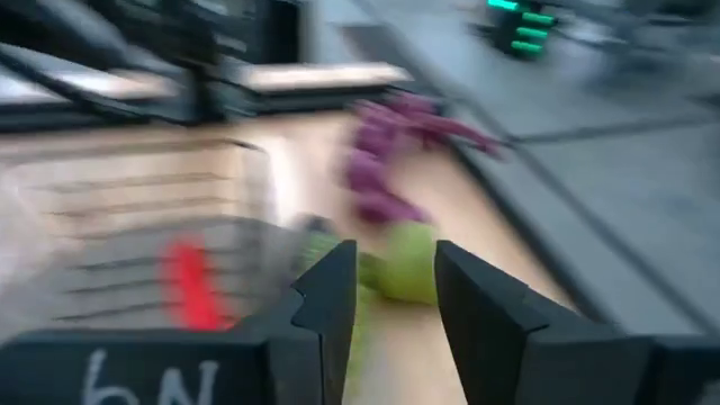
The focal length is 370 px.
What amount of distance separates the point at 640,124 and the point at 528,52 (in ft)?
3.934

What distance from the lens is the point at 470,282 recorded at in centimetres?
7.8

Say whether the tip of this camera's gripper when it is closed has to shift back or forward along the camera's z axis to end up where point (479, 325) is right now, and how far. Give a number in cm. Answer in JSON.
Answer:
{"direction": "back", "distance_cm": 3.5}

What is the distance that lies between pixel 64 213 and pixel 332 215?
31.1 centimetres

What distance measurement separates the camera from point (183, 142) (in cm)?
53.6

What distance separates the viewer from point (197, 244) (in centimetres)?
39.9

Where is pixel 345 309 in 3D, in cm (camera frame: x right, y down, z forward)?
(-0.3, 2.6, 8.7)

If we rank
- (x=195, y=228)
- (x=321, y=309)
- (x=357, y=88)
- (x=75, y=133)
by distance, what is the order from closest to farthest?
(x=321, y=309) → (x=195, y=228) → (x=75, y=133) → (x=357, y=88)

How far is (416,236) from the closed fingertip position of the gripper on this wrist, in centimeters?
24.5

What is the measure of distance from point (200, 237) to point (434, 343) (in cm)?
27.7

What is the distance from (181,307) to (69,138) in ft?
1.180

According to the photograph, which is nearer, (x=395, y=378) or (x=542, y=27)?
(x=395, y=378)

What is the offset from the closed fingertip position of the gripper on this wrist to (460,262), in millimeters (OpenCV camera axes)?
(14, -3, -21)

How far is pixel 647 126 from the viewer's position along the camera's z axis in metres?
2.867

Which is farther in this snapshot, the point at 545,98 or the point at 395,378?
the point at 545,98

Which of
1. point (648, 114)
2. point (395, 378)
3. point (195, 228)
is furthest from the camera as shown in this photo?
point (648, 114)

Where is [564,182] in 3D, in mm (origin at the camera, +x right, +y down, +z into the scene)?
(1240, -112, 2153)

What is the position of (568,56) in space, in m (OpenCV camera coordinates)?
(2.202, -1.517, 3.728)

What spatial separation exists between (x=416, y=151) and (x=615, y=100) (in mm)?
3476

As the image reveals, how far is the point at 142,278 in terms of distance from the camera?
0.360m

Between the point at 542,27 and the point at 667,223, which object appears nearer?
the point at 667,223

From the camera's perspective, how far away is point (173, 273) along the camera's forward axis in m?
0.368

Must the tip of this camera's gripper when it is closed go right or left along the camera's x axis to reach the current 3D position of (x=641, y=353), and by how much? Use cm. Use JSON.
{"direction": "right", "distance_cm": 1.9}

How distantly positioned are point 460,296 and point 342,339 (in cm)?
3.0

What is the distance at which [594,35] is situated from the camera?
336.3cm

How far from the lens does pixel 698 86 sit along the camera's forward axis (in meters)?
3.578

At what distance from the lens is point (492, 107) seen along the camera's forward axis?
9.145ft
